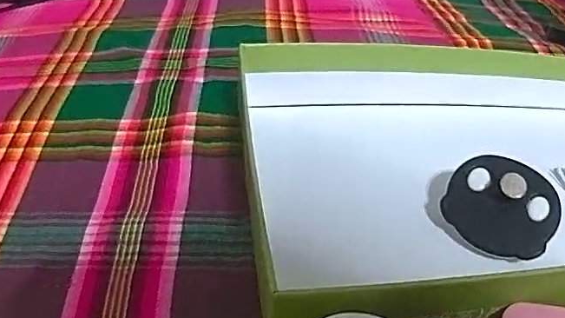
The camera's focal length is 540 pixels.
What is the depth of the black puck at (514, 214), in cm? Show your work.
Physical size: about 4.7 cm
Edges: (450, 178), (552, 236)
Apparent size = sqrt((552 - 450)^2 + (236 - 178)^2) = 117 px
Distance from the camera = focal length * physical size / apparent size = 540 * 4.7 / 117 = 21.7 cm
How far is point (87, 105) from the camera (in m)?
0.25
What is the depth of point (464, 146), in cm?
25.6
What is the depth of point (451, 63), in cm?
26.2
